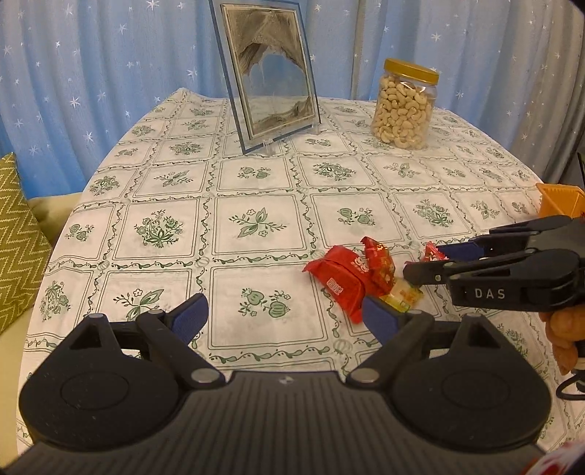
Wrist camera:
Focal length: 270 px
The spot at (461, 312) lies at roughly 0.195 m from the camera.
The spot at (114, 65) is at a depth of 0.491 m.
Straight-line distance, the spot at (415, 240) to the spot at (317, 322): 0.138 m.
From the viewpoint of this photo, the spot at (415, 240) is 0.256 m away.
The estimated depth of the spot at (406, 215) from the camera is 0.282 m.
In camera coordinates, the spot at (174, 138) has a depth of 0.400 m.
